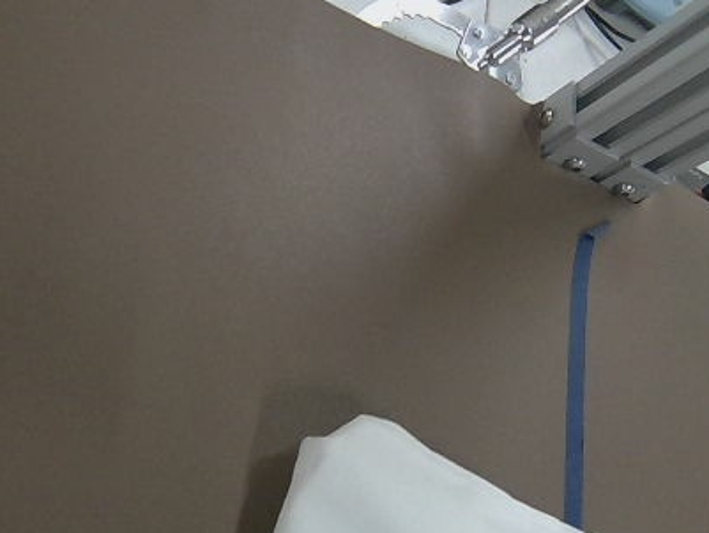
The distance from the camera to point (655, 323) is 40.4 cm.
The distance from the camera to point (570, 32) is 61.8 cm.
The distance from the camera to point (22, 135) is 27.3 cm.
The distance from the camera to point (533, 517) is 31.8 cm.
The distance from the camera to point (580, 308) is 38.1 cm.
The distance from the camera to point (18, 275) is 25.7 cm.
